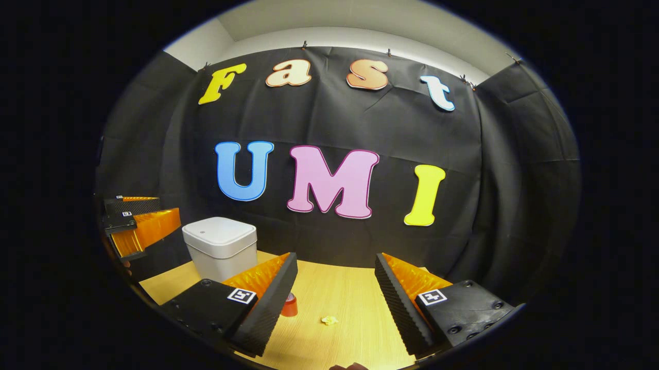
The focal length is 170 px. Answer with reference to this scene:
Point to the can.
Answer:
(290, 307)

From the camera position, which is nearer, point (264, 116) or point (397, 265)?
point (397, 265)

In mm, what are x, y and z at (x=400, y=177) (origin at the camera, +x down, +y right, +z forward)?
(-59, 292, 646)

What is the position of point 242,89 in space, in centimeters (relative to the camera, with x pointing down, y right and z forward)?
(-57.9, -44.9, 59.5)

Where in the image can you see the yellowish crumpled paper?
(330, 320)

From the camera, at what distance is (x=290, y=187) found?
2.201ft

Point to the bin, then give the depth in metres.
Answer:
(220, 245), 0.332 metres

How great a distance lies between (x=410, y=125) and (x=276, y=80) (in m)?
0.693

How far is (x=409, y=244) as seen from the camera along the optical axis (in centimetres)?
68.9

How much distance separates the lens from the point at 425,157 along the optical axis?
63.3 centimetres

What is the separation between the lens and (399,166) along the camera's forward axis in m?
0.642

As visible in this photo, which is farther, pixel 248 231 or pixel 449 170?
pixel 449 170

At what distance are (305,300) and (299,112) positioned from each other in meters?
0.870

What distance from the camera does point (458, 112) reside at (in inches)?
23.25

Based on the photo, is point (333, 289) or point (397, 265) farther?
point (333, 289)

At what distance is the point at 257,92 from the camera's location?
2.029ft

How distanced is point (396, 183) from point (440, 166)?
0.253 meters

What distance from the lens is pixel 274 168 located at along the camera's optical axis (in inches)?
26.04

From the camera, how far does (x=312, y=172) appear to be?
653mm

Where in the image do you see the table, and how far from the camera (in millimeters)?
(354, 288), 585 millimeters

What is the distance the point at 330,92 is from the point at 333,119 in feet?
0.544
